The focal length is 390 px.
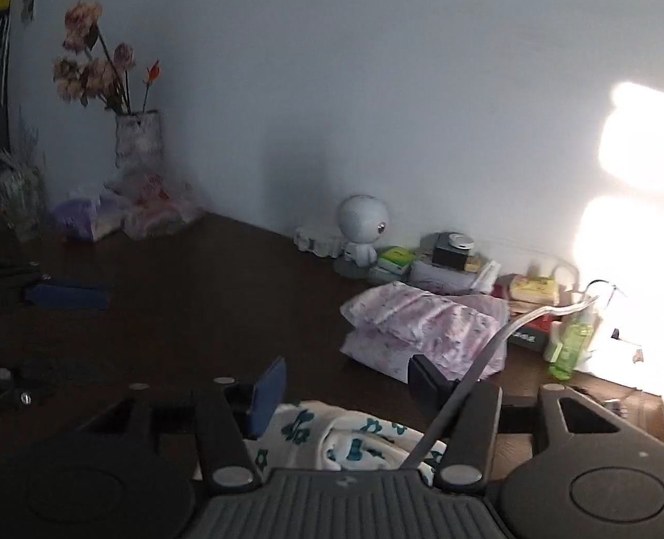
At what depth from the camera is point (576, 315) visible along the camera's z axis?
1.366ft

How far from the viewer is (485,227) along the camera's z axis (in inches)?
22.14

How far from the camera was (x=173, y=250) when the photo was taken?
0.72 meters

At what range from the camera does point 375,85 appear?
572 millimetres

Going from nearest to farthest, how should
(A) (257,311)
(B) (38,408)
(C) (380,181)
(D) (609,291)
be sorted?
(B) (38,408) < (D) (609,291) < (A) (257,311) < (C) (380,181)

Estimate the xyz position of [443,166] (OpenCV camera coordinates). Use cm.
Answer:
(17.0, -16.0, 56.6)

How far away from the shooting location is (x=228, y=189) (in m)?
0.83

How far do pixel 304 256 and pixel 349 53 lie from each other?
0.38 meters

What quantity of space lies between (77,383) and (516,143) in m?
0.66

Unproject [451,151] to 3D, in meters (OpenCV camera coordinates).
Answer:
(0.180, -0.179, 0.549)

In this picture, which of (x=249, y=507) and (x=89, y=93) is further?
(x=89, y=93)

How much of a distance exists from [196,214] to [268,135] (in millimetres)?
261

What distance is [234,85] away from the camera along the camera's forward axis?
718 millimetres

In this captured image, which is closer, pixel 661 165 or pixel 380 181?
pixel 661 165

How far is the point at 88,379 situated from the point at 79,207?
47.1 centimetres

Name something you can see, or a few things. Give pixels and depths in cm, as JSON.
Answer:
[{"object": "table", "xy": [182, 312], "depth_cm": 54.2}, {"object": "little white robot toy", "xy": [363, 232], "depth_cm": 62.3}]

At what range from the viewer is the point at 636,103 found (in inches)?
14.29

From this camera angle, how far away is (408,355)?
413 mm
